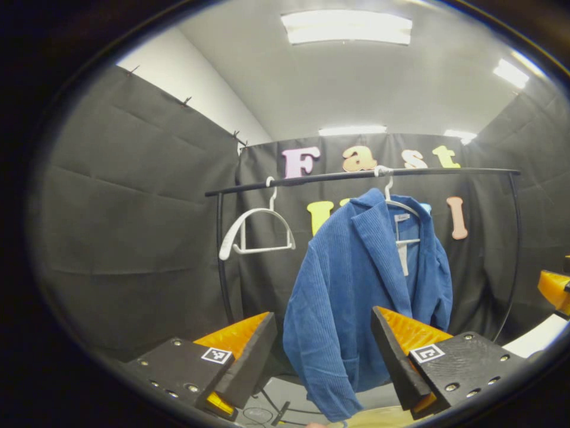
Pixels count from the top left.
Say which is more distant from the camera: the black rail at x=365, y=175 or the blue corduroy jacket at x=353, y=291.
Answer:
That would be the black rail.
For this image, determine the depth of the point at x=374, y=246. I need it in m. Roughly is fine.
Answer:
Its depth is about 0.27 m.
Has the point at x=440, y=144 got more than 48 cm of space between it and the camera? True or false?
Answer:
true
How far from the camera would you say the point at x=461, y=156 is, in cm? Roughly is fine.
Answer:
I'd estimate 84 cm.
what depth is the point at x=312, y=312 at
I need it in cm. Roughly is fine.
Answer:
I'd estimate 25 cm.
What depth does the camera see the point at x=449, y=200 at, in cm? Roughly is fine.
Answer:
Somewhere near 80 cm.
